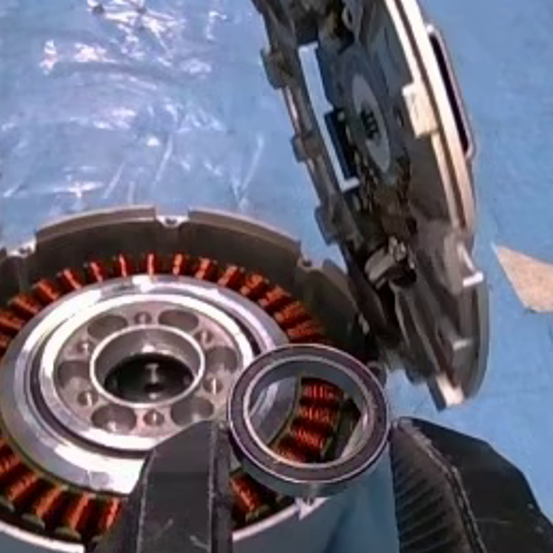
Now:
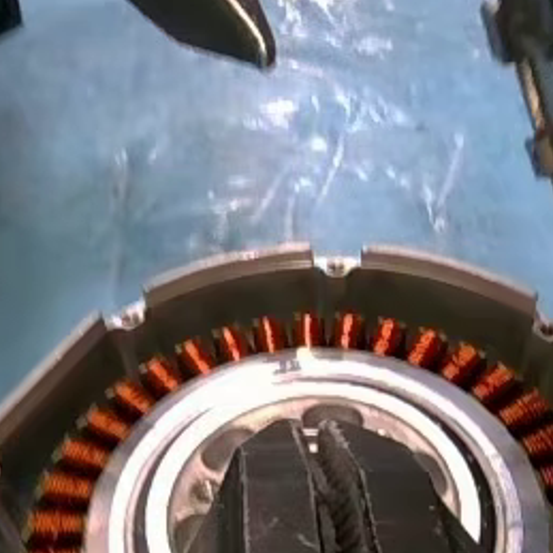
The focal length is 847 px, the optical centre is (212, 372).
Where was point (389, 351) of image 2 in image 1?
[205, 277]
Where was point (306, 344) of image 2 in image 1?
[149, 272]
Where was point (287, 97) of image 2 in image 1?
[127, 105]
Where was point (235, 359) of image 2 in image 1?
[99, 281]
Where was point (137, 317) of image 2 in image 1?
[30, 249]
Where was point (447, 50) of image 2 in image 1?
[252, 73]
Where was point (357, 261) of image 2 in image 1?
[186, 218]
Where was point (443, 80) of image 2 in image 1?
[248, 96]
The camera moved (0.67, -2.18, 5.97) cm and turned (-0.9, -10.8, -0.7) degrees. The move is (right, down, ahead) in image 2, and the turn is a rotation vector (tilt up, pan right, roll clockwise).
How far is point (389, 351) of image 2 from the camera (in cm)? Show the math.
Same point in image 1: (205, 277)
Lens distortion: small
Without the rotation = (205, 277) rotated by (0.9, 10.8, 0.7) degrees = (368, 263)
Shift in y = 263 - 351 = -88 px
Pixels from centre = 263 - 372 = -109 px
Depth = (focal length × move down - pixels from centre × move ahead) / shift = (847 × (-2.18) - (-109) × 5.97) / (-88) = (-1846.46 - (-650.73)) / (-88) = -1195.73 / (-88) = 13.6 cm
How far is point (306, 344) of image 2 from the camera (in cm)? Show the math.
Same point in image 1: (149, 272)
Lens distortion: small
Without the rotation = (149, 272) rotated by (0.9, 10.8, 0.7) degrees = (311, 258)
Shift in y = 258 - 344 = -86 px
Pixels from centre = 258 - 372 = -114 px
Depth = (focal length × move down - pixels from centre × move ahead) / shift = (847 × (-2.18) - (-114) × 5.97) / (-86) = (-1846.46 - (-680.58)) / (-86) = -1165.88 / (-86) = 13.6 cm
